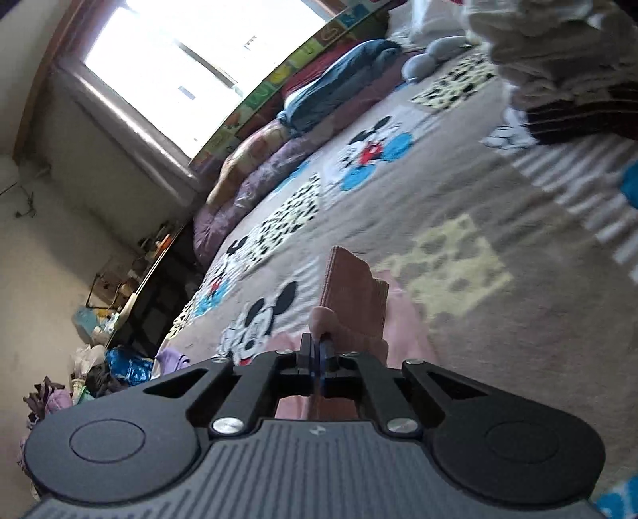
How much farther the spot at column 304, row 161 is than the spot at column 541, row 120 from the camera: 0.876 meters.
The range from the camera to the spot at column 148, row 195 is 1.705 meters.
Between the spot at column 249, row 86 and the spot at column 370, row 260, the one closer to the camera is the spot at column 370, row 260.
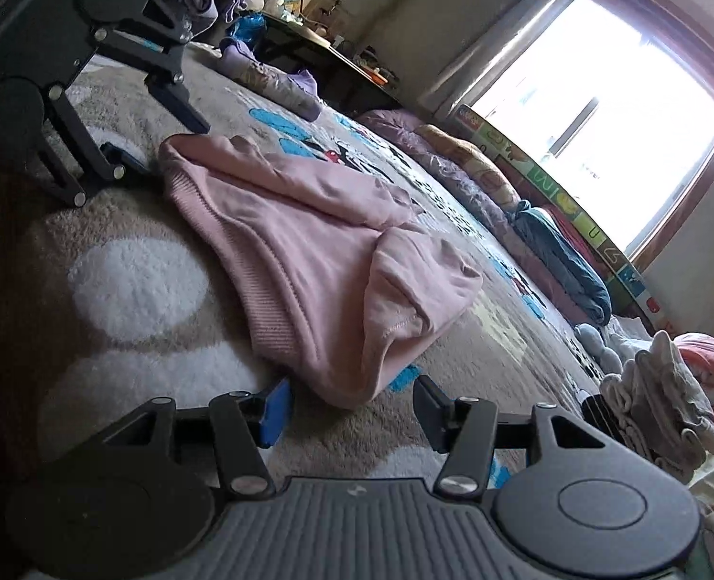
How much farther the spot at column 305, row 62 is than the spot at column 90, row 198 from the camera: 1.738 meters.
The range from the camera to the spot at column 641, row 433 is 0.338 meters.
Between the spot at column 563, row 345 and the spot at column 401, row 254, the one closer to the camera is the spot at column 401, row 254.
